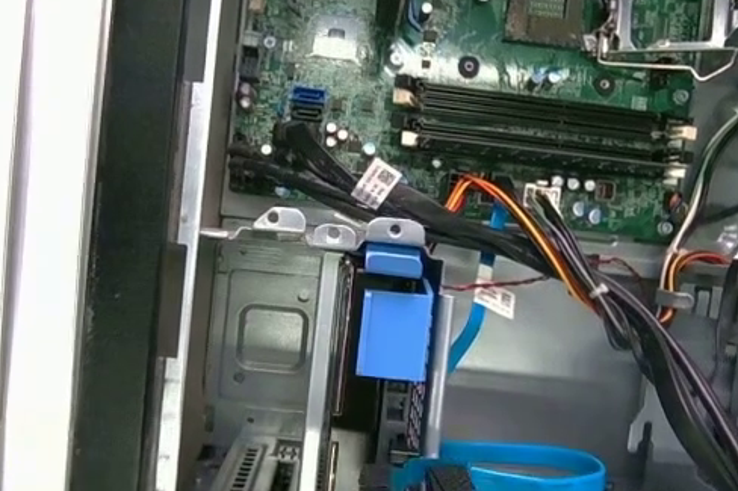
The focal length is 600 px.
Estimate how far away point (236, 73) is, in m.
0.303
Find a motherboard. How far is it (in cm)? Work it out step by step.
Pixel: (424, 24)
Opposite edges: (244, 24), (683, 69)
Size in pixels = sqrt((683 - 244)^2 + (69 - 24)^2) = 441 px
Actual size ≈ 22.9 cm
Distance from the camera = focal length * actual size / size in pixels = 600 * 22.9 / 441 = 31.2 cm
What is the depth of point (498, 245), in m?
0.269
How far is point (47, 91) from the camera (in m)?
0.326
